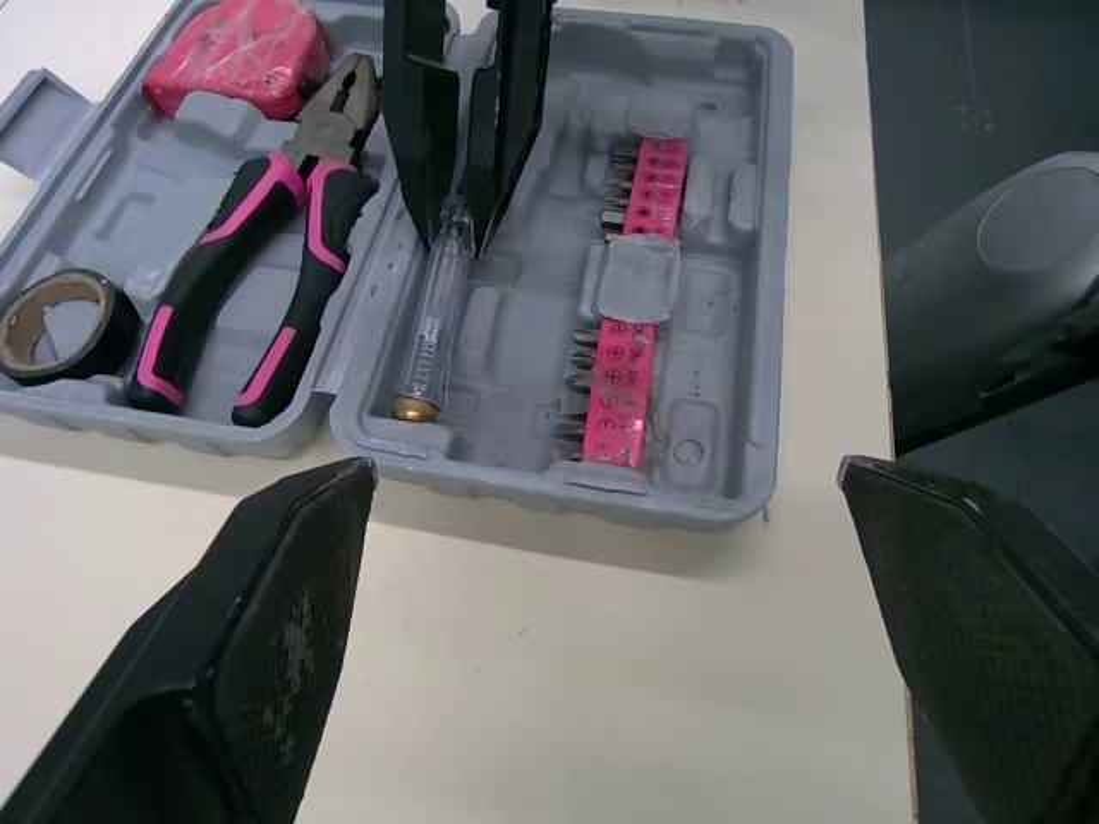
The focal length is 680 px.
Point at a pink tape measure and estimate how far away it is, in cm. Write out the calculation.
Position in the image: (232, 60)
Endpoints: (158, 60), (328, 60)
Apparent span = 328 - 158 = 170 px
True span: about 6.4 cm
Distance = focal length * true span / apparent span = 680 * 6.4 / 170 = 25.6 cm
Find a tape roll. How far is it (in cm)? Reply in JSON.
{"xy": [54, 327], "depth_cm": 20.8}
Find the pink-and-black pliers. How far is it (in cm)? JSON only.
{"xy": [215, 268], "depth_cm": 21.2}
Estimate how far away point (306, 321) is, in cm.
20.1
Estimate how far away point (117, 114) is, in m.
0.247
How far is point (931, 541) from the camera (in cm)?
7.9
